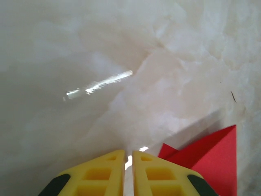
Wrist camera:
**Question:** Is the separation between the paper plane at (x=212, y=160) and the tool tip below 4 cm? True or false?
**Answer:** False

